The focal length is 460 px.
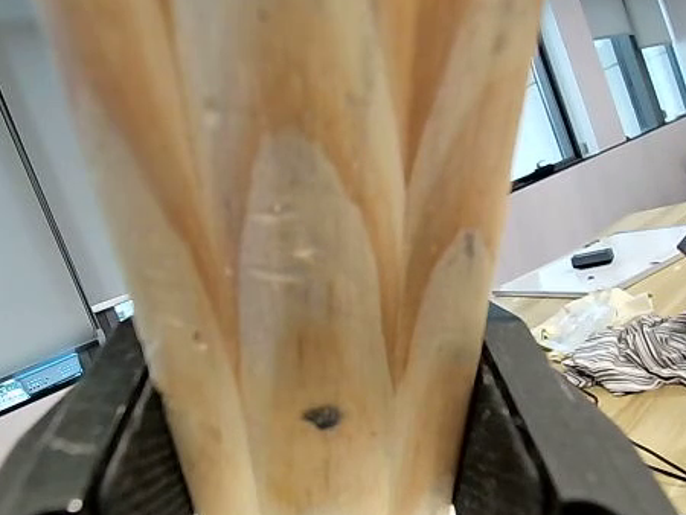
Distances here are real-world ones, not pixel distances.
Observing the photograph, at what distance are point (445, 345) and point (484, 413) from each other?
1.2 cm

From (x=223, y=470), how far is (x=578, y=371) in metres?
0.873

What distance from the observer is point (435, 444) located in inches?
2.62

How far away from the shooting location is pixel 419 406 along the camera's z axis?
0.062 metres

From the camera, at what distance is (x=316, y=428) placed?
6.0 centimetres

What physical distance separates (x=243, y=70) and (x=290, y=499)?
0.186 ft

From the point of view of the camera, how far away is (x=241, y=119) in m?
0.050

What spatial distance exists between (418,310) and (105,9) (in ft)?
0.153

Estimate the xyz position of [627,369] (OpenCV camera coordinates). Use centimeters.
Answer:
(44.6, 17.8, 75.2)

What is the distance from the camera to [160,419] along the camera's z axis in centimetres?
6.0

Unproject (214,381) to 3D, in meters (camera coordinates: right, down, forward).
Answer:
(-0.016, 0.016, 0.057)

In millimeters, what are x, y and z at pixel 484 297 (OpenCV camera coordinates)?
(18, 5, 60)

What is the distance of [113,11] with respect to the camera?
47mm

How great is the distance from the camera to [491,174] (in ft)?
0.185

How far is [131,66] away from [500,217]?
0.045m

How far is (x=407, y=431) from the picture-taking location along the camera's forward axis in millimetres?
63

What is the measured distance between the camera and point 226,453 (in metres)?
0.061
